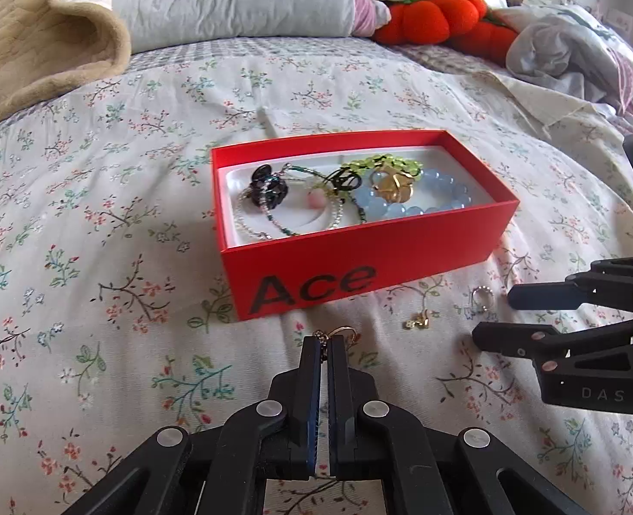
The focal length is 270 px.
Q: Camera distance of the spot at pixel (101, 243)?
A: 0.203 m
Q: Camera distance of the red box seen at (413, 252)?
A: 0.171 m
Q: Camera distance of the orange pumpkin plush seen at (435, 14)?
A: 0.583 m
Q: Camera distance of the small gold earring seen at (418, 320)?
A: 0.173 m
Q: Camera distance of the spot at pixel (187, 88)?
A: 0.369 m
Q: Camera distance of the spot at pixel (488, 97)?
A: 0.447 m
